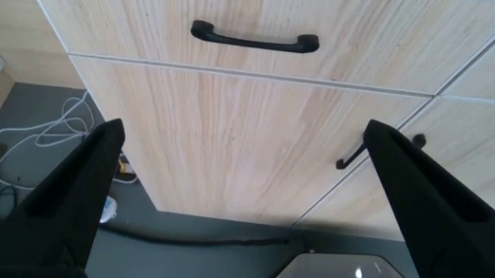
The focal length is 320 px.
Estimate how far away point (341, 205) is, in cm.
76.6
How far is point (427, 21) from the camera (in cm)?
28.8
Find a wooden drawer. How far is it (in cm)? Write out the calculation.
Pixel: (400, 36)
Opposite edges: (42, 1), (478, 47)
Size in the image = √((478 − 42)² + (47 − 1)²) = 438 px
True size ≈ 43.2 cm
Depth = focal length × true size ÷ size in the image = 320 × 43.2 ÷ 438 = 31.6 cm
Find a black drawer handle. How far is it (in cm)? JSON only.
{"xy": [305, 46], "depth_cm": 31.2}
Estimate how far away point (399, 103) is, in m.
0.40
